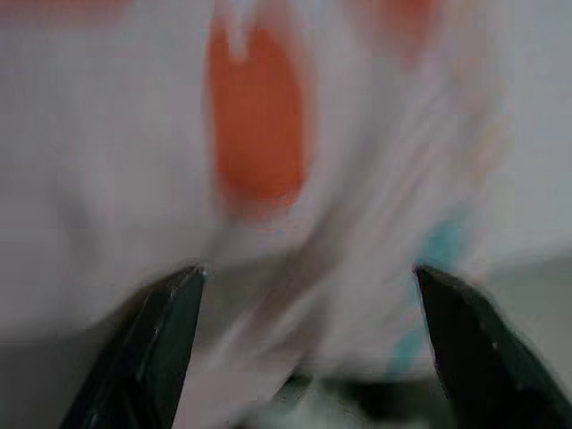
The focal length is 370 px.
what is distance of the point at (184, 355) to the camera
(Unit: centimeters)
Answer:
Close to 9.3 cm.
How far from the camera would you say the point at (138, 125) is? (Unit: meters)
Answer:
It's 0.084 m away.
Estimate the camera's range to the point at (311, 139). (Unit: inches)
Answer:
The point at (311, 139) sits about 4.3 in away.
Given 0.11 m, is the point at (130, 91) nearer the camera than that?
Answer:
yep
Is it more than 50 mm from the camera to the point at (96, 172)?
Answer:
yep
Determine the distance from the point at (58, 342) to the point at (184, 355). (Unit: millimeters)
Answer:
Around 29 mm, point to point.
